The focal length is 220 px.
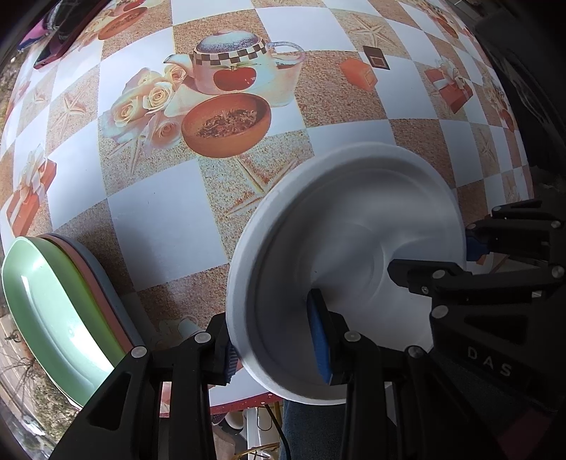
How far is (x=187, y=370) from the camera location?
0.061 m

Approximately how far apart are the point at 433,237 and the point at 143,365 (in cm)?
15.9

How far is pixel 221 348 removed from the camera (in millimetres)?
78

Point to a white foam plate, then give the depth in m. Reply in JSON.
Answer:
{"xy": [354, 255], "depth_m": 0.120}

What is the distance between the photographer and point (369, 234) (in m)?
0.118

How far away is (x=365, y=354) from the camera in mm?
67

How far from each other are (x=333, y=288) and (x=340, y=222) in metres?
0.039

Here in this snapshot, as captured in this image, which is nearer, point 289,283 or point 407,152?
point 407,152

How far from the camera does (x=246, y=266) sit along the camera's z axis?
0.265ft

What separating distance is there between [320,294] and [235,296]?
0.170ft

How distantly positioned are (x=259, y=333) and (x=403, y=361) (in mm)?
65

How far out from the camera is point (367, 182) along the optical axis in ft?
0.318

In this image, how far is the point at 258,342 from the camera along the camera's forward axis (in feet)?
0.302

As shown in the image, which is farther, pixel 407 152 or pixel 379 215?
pixel 379 215

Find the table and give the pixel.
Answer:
(166, 219)

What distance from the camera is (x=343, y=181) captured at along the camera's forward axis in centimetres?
9.4

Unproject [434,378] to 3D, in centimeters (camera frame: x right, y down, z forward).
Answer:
(5.5, 4.9, 5.1)

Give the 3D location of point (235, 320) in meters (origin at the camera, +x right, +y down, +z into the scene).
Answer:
(-0.017, 0.032, 0.082)
